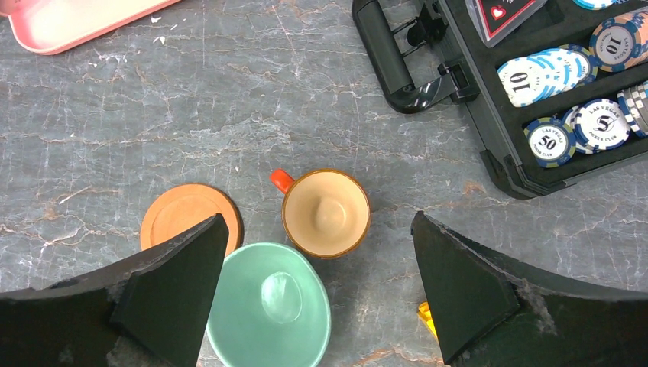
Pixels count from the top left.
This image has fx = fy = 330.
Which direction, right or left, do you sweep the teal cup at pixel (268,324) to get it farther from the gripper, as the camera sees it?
left
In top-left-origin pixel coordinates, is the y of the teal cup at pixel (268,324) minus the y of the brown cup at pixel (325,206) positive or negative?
positive
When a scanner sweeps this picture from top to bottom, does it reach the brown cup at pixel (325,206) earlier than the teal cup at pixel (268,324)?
yes
